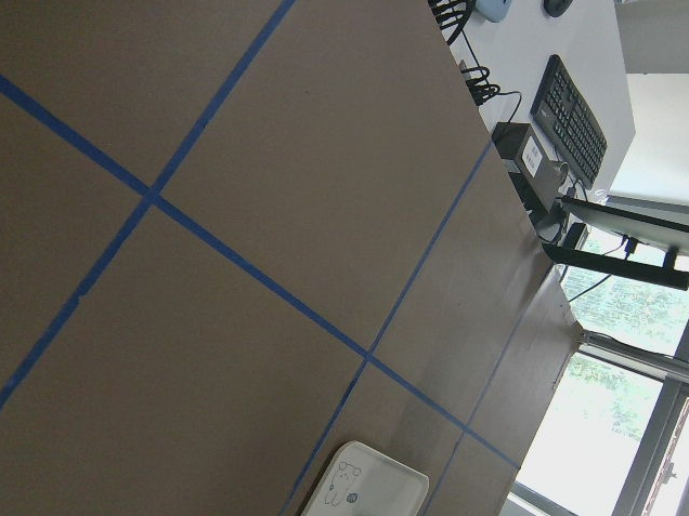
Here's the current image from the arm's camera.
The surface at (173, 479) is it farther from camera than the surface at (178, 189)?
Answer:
yes
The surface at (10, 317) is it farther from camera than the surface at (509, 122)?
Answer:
no
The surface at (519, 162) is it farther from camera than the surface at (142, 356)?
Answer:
yes
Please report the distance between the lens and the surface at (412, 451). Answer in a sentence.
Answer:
In this image, the depth of the surface at (412, 451) is roughly 86.5 centimeters.
